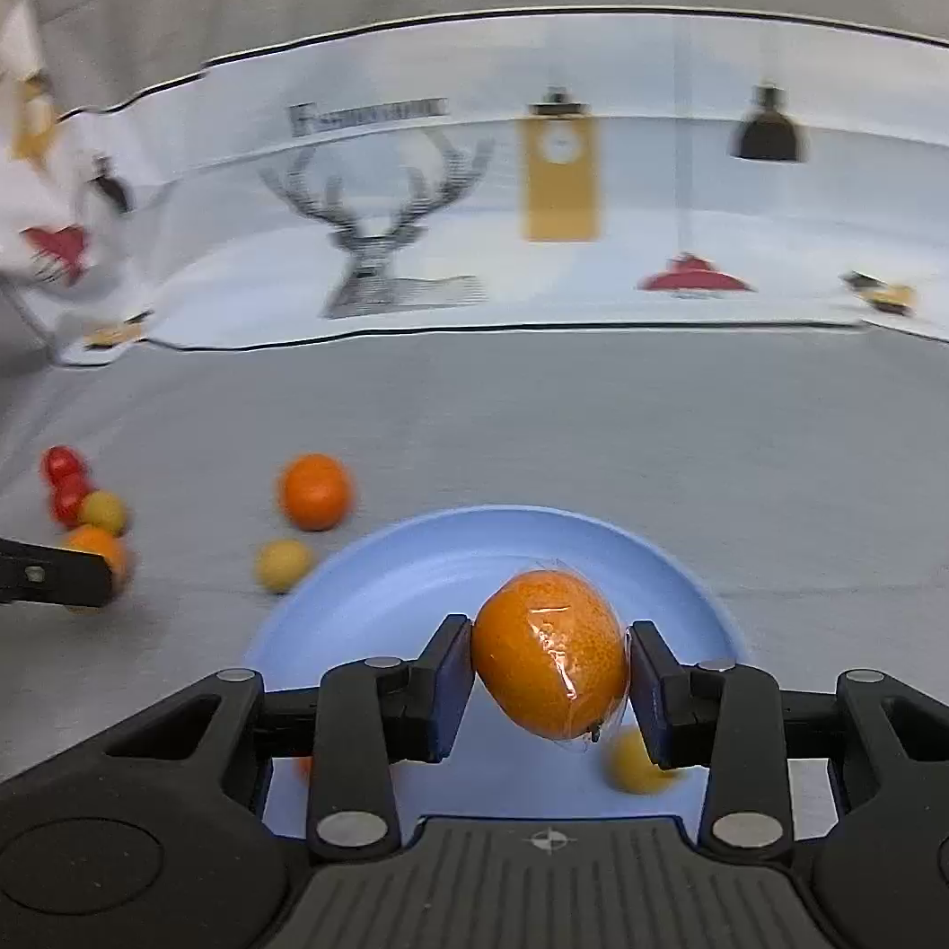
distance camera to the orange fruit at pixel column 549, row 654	129 mm
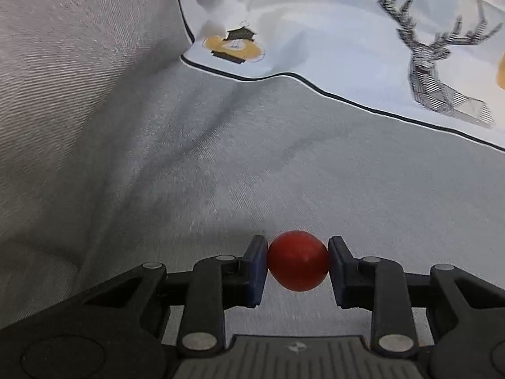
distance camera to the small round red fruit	140 mm
